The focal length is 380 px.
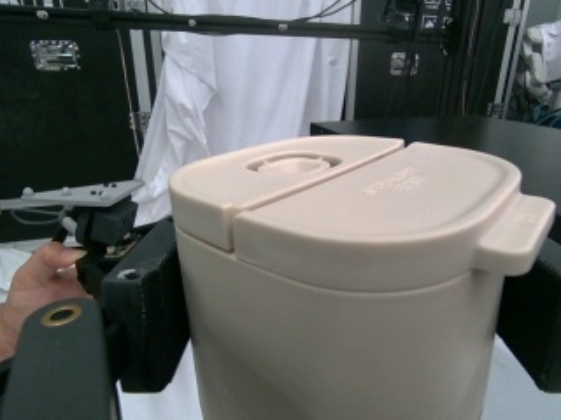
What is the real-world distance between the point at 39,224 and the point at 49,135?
15.72 inches

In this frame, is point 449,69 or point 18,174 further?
point 18,174

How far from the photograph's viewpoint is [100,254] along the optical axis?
0.337 m

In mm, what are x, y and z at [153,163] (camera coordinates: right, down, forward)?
(-532, -196, 1634)

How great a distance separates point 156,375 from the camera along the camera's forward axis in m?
0.076

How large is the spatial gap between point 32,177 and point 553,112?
8.339 feet

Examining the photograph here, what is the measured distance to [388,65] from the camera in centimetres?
188.2

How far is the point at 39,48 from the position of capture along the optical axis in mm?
1480

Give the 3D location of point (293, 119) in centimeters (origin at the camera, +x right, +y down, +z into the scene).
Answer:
(6.4, -42.2, 177.8)

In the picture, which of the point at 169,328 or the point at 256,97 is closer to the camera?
the point at 169,328

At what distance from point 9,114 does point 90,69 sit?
35.3cm

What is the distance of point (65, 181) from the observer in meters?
1.657

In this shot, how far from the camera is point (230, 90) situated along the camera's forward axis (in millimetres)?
1725

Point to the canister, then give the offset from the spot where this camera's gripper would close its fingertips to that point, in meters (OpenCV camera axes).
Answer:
[342, 263], offset (-0.007, 0.001, -0.060)

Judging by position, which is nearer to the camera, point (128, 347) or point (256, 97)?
point (128, 347)

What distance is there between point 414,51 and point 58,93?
1611 millimetres

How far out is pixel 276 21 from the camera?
3.459 feet

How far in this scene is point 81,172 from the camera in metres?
1.660
